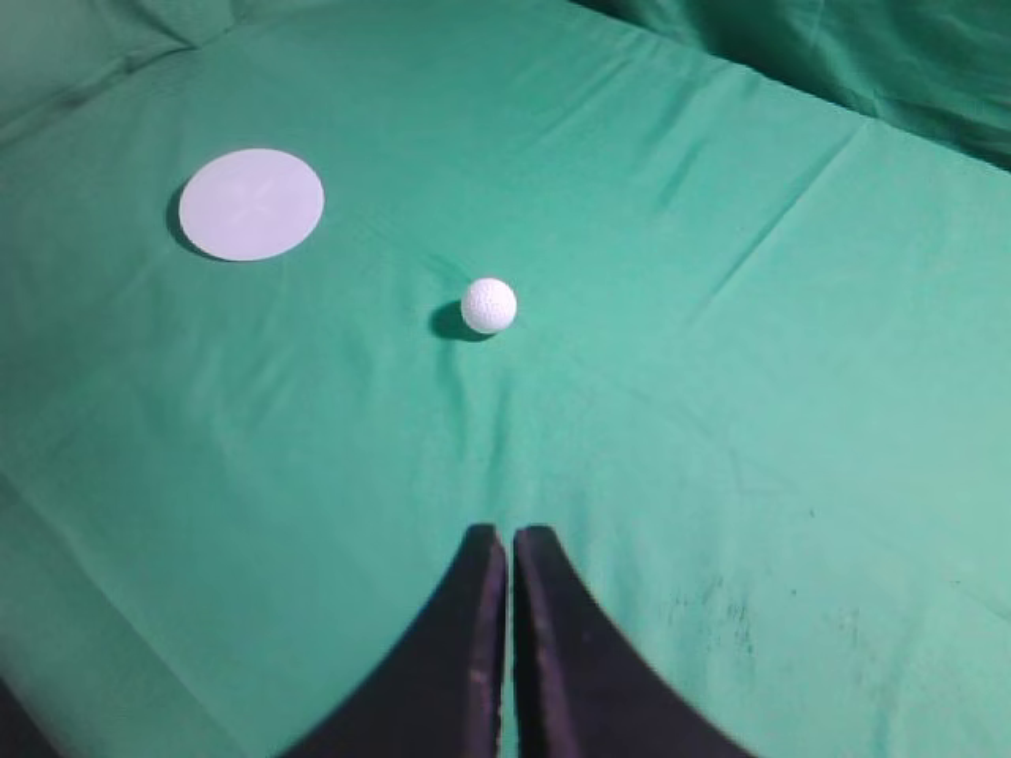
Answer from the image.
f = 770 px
[request] When carrying the ball past obstacles, does the arm need more clearance than with the white round plate at pixel [250, 204]?
[reply] no
[request] For someone behind the camera facing the same way, is the white round plate at pixel [250, 204] on their right-hand side?
[reply] no
